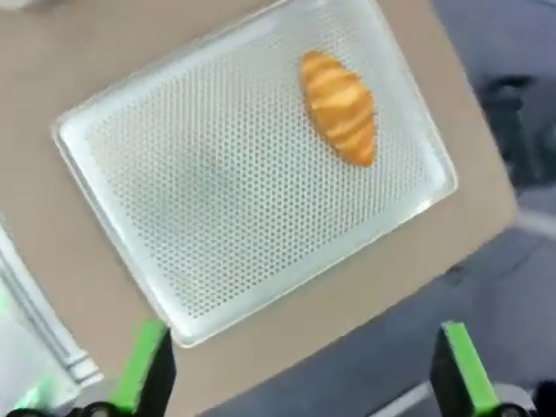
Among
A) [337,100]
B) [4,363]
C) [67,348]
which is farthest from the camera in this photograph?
[67,348]

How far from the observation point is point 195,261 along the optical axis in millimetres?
536

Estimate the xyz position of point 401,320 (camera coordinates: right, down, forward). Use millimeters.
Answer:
(441, 405, 1605)

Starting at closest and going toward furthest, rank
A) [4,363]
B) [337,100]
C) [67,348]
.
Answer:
1. [337,100]
2. [4,363]
3. [67,348]

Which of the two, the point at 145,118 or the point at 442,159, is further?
the point at 442,159

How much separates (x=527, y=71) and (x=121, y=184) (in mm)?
1627

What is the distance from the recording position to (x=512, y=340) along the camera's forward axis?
1.719 m

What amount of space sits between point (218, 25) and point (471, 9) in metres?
1.351

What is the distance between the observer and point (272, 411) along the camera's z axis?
1.574m

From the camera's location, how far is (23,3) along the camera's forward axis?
1.368 ft

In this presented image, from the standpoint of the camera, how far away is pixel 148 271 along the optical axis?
0.528 meters

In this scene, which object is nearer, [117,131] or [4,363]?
[117,131]

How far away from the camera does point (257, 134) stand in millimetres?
529

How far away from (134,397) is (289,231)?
45.6 centimetres

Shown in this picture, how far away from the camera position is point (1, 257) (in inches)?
24.56

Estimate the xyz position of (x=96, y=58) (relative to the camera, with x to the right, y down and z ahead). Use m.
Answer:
(-0.208, -0.170, 0.485)

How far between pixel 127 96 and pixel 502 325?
1.722m

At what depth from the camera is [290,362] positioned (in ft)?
1.902

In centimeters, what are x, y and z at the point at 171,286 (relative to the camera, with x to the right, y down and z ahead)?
(-12.6, 9.2, 53.5)

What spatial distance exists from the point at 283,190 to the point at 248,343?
19.6 centimetres

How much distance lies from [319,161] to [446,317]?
132.3cm

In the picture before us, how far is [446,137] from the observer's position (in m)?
0.573

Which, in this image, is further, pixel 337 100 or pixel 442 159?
pixel 442 159
